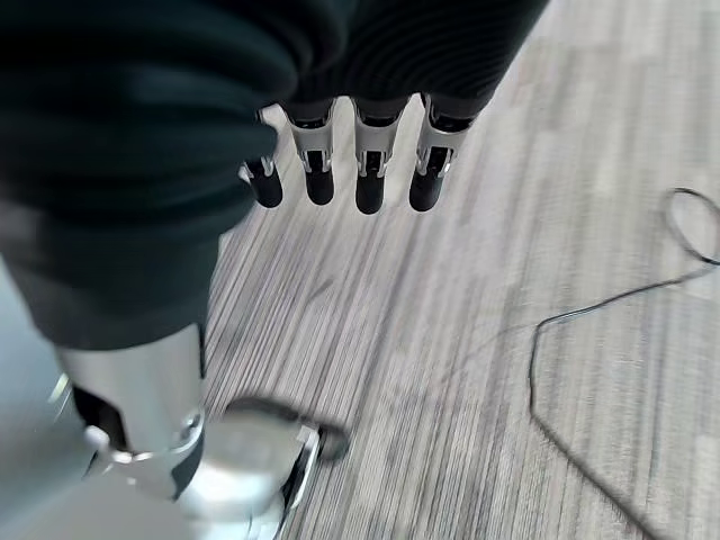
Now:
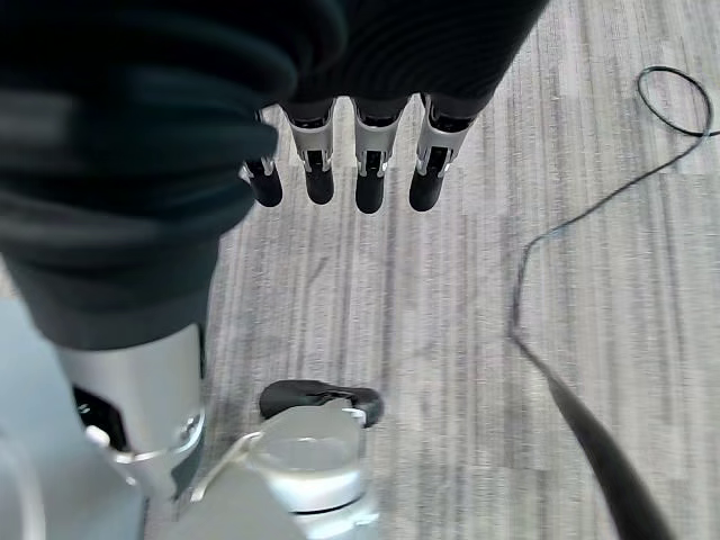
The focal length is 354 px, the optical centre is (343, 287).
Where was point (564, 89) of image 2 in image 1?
[596, 186]
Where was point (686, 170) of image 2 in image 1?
[693, 292]
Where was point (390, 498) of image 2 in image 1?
out of view
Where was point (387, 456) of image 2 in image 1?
[338, 497]
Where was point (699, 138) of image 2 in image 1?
[712, 266]
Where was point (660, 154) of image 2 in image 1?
[673, 271]
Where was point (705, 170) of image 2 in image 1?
[711, 297]
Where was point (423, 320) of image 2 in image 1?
[410, 367]
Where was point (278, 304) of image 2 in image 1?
[271, 312]
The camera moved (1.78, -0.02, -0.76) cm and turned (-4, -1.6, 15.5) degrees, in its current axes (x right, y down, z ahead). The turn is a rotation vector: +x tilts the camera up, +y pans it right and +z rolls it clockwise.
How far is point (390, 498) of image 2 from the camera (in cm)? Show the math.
Same point in image 1: out of view, so can't triangulate
Depth by eye ≈ 54.4 cm
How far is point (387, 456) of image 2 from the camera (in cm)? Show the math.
Same point in image 1: (338, 497)
Lens distortion: small
With the camera's turn undone = (338, 497) rotated by (4, 1.6, -15.5) degrees = (399, 458)
Shift in x = 399 - 387 = 12 px
Pixels from centre = 399 - 343 = 56 px
Depth = (focal length * move right - pixels from centre * move ahead) / shift = (354 * 1.78 - 56 * (-0.76)) / 12 = (630.12 - (-42.56)) / 12 = 672.68 / 12 = 56.1 cm
